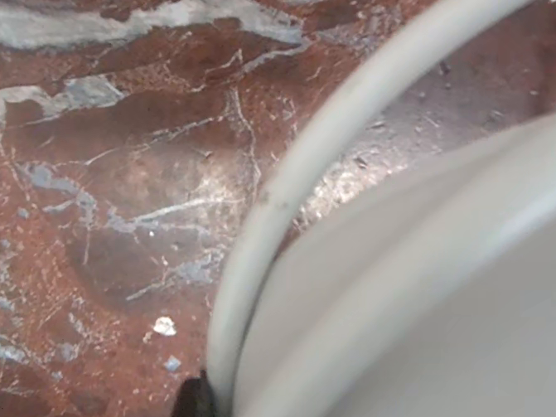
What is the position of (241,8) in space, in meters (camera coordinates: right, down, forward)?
(-0.009, -0.043, 0.122)

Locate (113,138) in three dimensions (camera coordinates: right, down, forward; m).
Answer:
(-0.042, -0.017, 0.136)

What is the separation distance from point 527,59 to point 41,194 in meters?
0.123

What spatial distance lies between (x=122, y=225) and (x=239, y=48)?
5.5cm

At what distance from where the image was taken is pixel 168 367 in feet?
0.550

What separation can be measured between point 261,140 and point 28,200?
0.207 ft

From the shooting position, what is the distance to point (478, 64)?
0.130 metres

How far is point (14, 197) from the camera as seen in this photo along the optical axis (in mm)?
143

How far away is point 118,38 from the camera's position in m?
0.124

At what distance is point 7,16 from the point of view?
12.1 centimetres

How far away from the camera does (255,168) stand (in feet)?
0.461

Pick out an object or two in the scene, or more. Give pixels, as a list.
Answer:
- thick white cable [306, 133]

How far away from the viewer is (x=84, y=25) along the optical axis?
4.83 inches

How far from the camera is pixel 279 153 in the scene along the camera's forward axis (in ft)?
0.455
